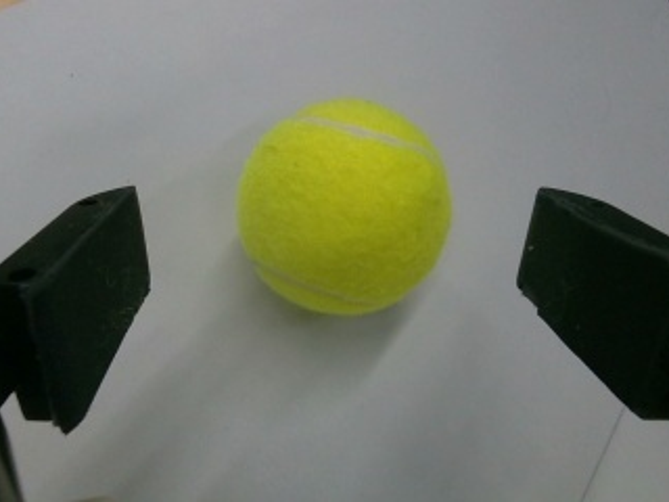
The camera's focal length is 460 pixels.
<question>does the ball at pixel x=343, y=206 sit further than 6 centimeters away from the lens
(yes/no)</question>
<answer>yes</answer>
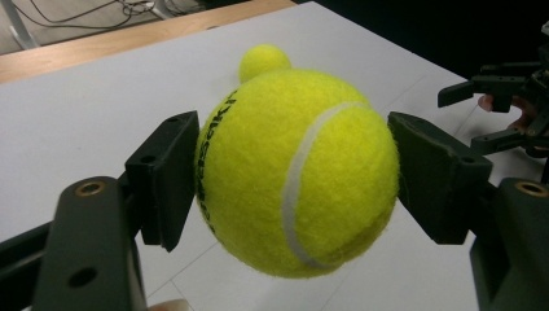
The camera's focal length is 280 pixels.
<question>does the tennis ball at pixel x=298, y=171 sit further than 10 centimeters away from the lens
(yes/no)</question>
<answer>no</answer>
